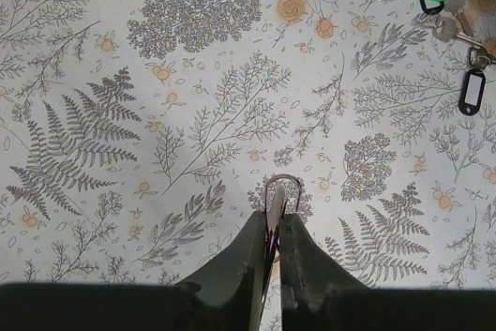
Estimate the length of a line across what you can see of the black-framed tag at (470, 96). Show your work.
Actual size: about 4.7 cm
Opposite edges: (467, 114), (476, 69)
Size in the image = sqrt((476 - 467)^2 + (114 - 69)^2) = 46 px
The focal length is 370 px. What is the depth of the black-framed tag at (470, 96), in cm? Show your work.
Depth = focal length * actual size / size in the image = 370 * 4.7 / 46 = 37.8 cm
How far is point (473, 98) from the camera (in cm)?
36.6
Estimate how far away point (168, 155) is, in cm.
34.3
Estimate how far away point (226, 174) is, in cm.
34.7
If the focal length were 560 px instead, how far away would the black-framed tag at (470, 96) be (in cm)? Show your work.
Depth = focal length * actual size / size in the image = 560 * 4.7 / 46 = 57.2 cm
